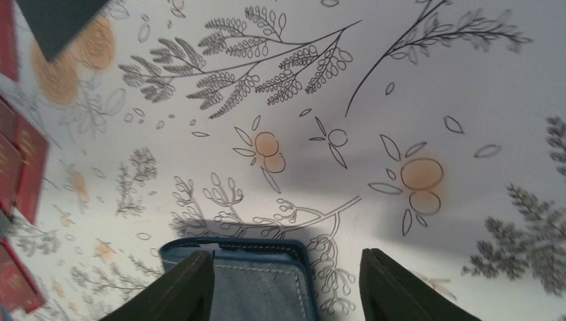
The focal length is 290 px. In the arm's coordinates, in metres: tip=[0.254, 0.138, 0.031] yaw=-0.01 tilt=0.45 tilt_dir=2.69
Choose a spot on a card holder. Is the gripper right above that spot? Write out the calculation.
Card holder: pixel (257, 281)
Where the gripper would land: (314, 232)
Offset right in the image ≈ -0.023 m
Offset up in the image ≈ -0.023 m
Image right, in the arm's axes = (cos(yaw), sin(yaw)) = (cos(-0.01), sin(-0.01)) = (1.000, -0.010)
Image up, in the arm's axes = (-sin(yaw), cos(yaw)) = (0.010, 1.000)
Move = offset right * image right + offset up * image up = -0.023 * (1.000, -0.010) + (-0.023) * (0.010, 1.000) = (-0.023, -0.023) m
Goal = tip + move = (0.254, 0.138) + (-0.023, -0.023) = (0.231, 0.115) m
Distance to move = sqrt((-0.023)^2 + (-0.023)^2) = 0.033 m
Lined up (within 0.02 m)? 0.033 >= 0.02, so no
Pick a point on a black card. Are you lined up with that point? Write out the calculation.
Black card: pixel (60, 17)
Where the gripper would land: (314, 232)
Offset right in the image ≈ -0.135 m
Offset up in the image ≈ 0.095 m
Image right, in the arm's axes = (cos(yaw), sin(yaw)) = (cos(-0.01), sin(-0.01)) = (1.000, -0.010)
Image up, in the arm's axes = (-sin(yaw), cos(yaw)) = (0.010, 1.000)
Move = offset right * image right + offset up * image up = -0.135 * (1.000, -0.010) + 0.095 * (0.010, 1.000) = (-0.134, 0.096) m
Goal = tip + move = (0.254, 0.138) + (-0.134, 0.096) = (0.120, 0.234) m
Distance to move = sqrt((-0.134)^2 + 0.096^2) = 0.165 m
Lined up (within 0.02 m)? 0.165 >= 0.02, so no
